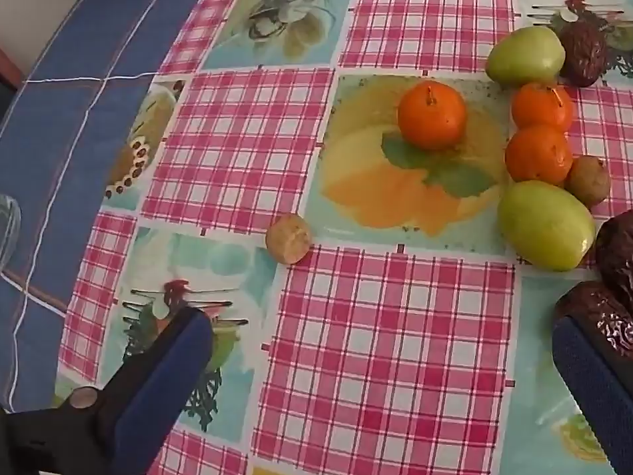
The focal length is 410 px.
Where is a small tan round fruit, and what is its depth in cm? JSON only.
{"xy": [288, 240], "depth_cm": 20.6}
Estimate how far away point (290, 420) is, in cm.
18.3
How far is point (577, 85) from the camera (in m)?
0.24
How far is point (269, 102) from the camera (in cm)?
27.3
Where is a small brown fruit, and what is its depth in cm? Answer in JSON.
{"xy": [584, 44], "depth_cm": 22.0}
